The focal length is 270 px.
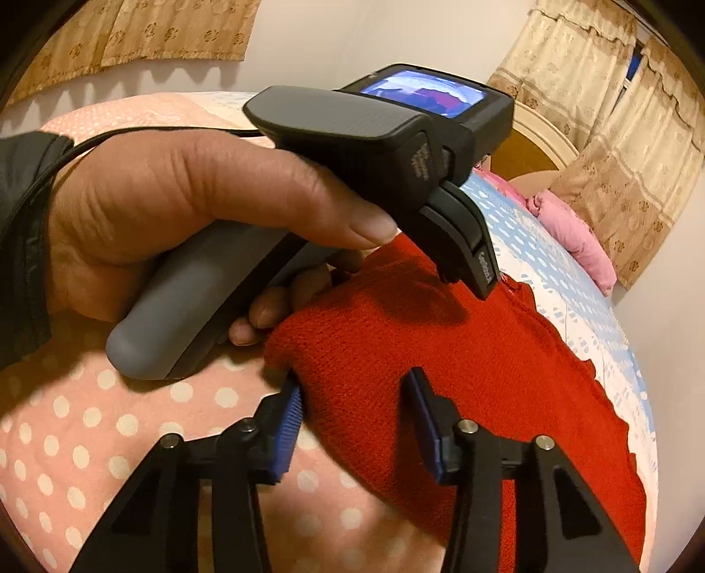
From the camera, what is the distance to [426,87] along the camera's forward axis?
10.0cm

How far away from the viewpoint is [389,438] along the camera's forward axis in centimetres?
9.6

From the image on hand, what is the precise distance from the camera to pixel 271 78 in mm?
1220

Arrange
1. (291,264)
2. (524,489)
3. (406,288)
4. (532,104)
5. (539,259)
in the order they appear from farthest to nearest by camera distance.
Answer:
(532,104) > (539,259) > (406,288) > (291,264) > (524,489)

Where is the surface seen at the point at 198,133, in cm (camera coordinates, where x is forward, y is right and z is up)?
(5.8, -4.5, 5.0)

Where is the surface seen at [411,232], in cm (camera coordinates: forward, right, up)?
(10.0, 2.2, 2.8)

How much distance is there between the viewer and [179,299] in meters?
0.081

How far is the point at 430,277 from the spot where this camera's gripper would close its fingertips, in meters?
0.072

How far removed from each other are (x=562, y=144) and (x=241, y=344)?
1.795 meters

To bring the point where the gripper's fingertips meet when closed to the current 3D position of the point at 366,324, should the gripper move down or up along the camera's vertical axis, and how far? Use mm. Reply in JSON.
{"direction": "up", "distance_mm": 28}

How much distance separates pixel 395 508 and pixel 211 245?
122 millimetres

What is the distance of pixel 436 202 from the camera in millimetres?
84

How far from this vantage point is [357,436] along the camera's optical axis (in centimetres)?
9.4

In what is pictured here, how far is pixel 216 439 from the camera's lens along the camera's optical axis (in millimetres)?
68

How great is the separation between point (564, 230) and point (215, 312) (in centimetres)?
127.5

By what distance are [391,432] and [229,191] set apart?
0.099 meters

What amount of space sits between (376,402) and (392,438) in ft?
0.052

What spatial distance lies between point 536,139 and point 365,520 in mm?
1795

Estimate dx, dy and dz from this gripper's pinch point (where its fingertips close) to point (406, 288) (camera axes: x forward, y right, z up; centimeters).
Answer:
(0.9, 2.6, 4.5)

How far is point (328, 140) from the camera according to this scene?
5.7 cm

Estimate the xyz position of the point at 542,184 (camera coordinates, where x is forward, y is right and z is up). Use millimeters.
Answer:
(1198, 1091, 699)

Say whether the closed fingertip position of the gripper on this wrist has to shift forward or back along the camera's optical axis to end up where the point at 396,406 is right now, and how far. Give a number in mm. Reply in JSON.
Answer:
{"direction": "back", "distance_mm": 26}

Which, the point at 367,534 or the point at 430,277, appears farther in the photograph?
the point at 430,277

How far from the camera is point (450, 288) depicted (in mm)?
160

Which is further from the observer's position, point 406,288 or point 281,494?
point 406,288

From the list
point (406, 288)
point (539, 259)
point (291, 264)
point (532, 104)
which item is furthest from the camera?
point (532, 104)

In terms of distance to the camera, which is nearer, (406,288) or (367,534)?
(367,534)
